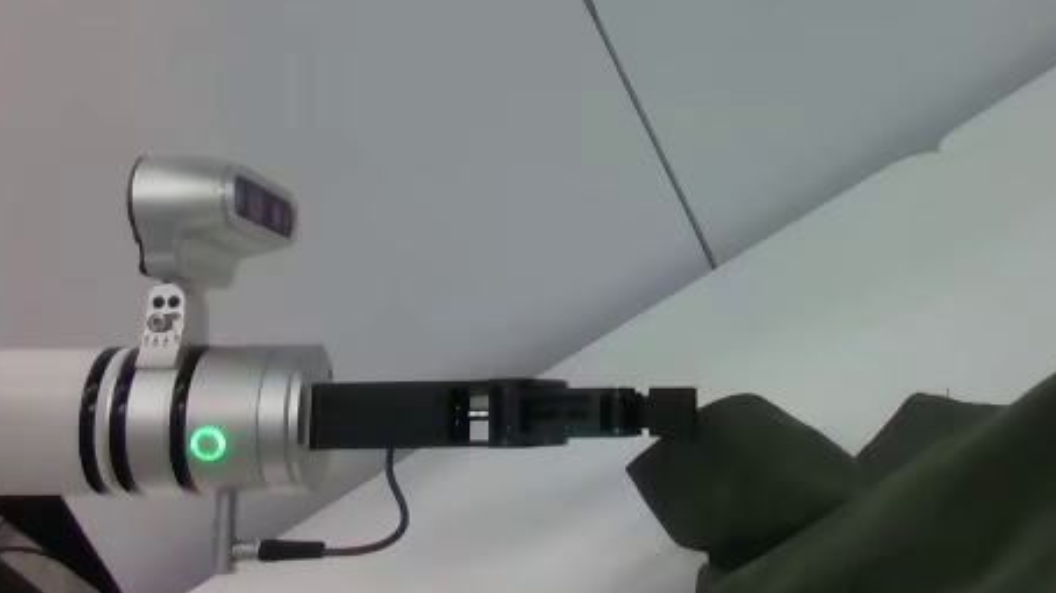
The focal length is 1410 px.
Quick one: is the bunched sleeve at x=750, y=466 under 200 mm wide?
yes
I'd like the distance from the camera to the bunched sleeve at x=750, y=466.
Depth: 56.7 cm.
